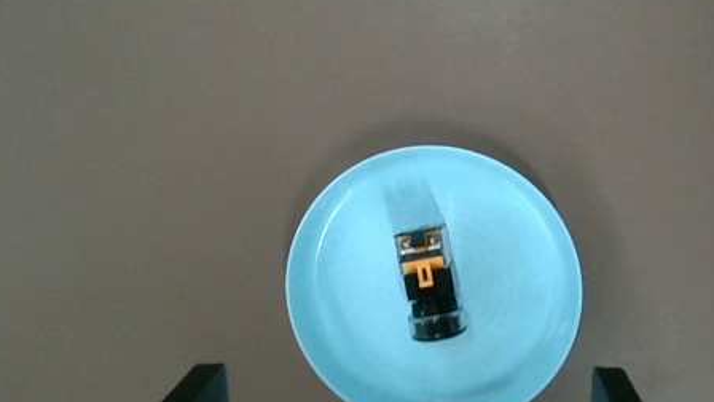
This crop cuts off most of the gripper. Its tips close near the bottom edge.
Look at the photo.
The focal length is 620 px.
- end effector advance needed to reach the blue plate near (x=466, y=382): 23.1 centimetres
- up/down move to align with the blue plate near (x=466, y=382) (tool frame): Down 9.9 centimetres
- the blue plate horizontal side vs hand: Right
